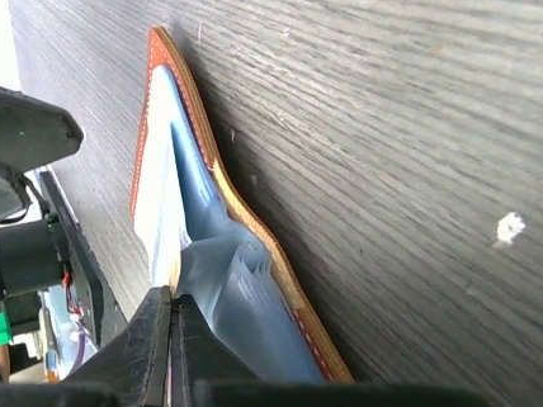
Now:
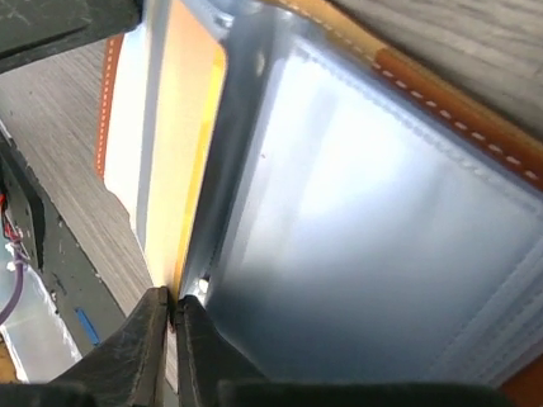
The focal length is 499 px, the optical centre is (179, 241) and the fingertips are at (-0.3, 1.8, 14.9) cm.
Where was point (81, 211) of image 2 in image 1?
[131, 298]
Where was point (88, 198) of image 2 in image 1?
[135, 287]
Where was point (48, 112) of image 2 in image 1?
[107, 209]
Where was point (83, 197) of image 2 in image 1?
[132, 287]
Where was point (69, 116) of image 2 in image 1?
[122, 215]
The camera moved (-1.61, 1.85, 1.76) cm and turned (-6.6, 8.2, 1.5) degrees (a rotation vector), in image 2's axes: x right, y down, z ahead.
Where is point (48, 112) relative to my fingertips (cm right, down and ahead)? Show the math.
In image 1: (107, 209)
Lens distortion: small
Without the rotation = (107, 209) rotated by (6.6, -8.2, -1.5) degrees = (29, 151)
Shift in y = 151 − 112 = 39 px
Pixels from centre = 151 − 241 = -90 px
Depth = (focal length × move down − pixels from centre × move ahead) ÷ shift = (499 × 1.85 − (-90) × 1.76) ÷ 39 = (923.15 − (-158.4)) ÷ 39 = 1081.55 ÷ 39 = 27.7 cm
Right of the camera = (x − centre x) × depth ÷ focal length = (48 − 179) × 27.7 ÷ 499 = -7.3 cm
Down from the camera = (y − centre y) × depth ÷ focal length = (112 − 241) × 27.7 ÷ 499 = -7.2 cm
Offset = (right, down, depth) − fingertips = (-7.3, -7.2, 27.7) − (-0.3, 1.8, 14.9) = (-7.0, -9.0, 12.8) cm
Would the fingertips close on that exact spot? no
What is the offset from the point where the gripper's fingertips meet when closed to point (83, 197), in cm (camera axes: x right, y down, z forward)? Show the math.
In image 1: (132, 287)
Lens distortion: small
Without the rotation = (132, 287) rotated by (6.6, -8.2, -1.5) degrees = (59, 232)
Shift in y = 232 − 197 = 35 px
Pixels from centre = 232 − 241 = -9 px
Depth = (focal length × move down − pixels from centre × move ahead) ÷ shift = (499 × 1.85 − (-9) × 1.76) ÷ 35 = (923.15 − (-15.84)) ÷ 35 = 938.99 ÷ 35 = 26.8 cm
Right of the camera = (x − centre x) × depth ÷ focal length = (83 − 179) × 26.8 ÷ 499 = -5.2 cm
Down from the camera = (y − centre y) × depth ÷ focal length = (197 − 241) × 26.8 ÷ 499 = -2.4 cm
Offset = (right, down, depth) − fingertips = (-5.2, -2.4, 26.8) − (-0.3, 1.8, 14.9) = (-4.9, -4.2, 11.9) cm
Would the fingertips close on that exact spot? no
